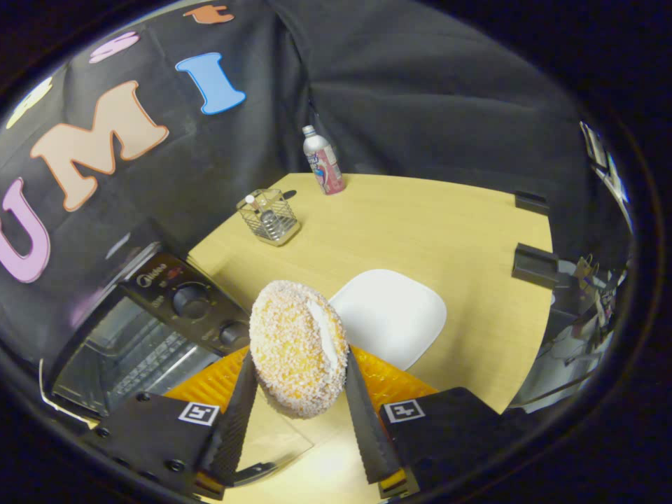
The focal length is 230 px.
Between the point at [416, 340] and the point at [475, 267], the more distant from the lens is the point at [475, 267].
Measured in 3D, the distance from the point at [344, 210] to the point at [442, 215] is 0.21 metres.
The depth at the point at [344, 210] is 0.49 metres.
Of the point at [437, 188] and the point at [442, 215], the shallower in depth is the point at [442, 215].
With the point at [388, 248] set to zero depth, the point at [235, 95] sits at 0.14 metres.
